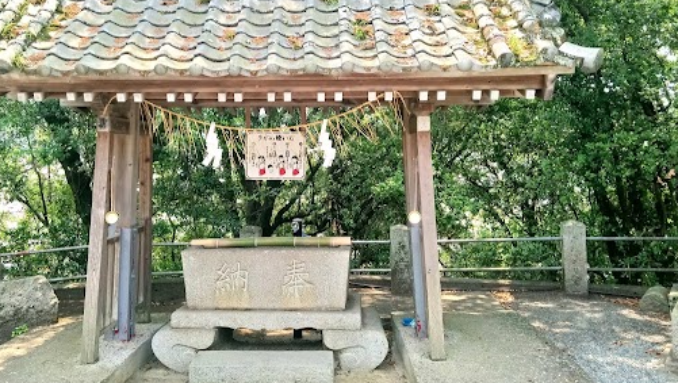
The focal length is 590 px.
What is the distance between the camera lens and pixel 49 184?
43.7ft

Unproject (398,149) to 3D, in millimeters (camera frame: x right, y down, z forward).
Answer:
(1102, -809, 11205)

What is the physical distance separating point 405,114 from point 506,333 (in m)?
2.50

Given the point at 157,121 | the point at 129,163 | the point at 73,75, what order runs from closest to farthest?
1. the point at 73,75
2. the point at 129,163
3. the point at 157,121

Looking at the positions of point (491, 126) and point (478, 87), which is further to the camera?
point (491, 126)

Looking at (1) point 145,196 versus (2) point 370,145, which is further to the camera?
(2) point 370,145

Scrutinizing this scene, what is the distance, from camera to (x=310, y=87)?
474cm

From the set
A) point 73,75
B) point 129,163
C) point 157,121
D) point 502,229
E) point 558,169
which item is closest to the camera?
point 73,75

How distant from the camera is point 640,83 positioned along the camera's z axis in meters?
10.0

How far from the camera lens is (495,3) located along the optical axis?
5500 millimetres

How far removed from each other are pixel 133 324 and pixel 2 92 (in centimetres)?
272

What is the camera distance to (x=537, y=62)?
14.6 feet

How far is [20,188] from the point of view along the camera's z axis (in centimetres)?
1169

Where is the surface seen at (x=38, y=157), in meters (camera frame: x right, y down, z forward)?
(-5.01, -0.56, 9.39)

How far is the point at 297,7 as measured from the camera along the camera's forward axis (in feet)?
17.9

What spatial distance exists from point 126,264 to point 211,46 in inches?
97.6

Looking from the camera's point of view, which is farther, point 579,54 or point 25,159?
point 25,159

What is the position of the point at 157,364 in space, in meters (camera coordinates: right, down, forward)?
(-1.88, 1.77, 6.05)

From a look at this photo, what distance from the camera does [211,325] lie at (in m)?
5.68

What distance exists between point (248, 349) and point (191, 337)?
646mm

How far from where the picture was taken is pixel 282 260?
18.6 feet

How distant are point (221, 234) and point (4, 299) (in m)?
4.66

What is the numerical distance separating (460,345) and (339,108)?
316 cm
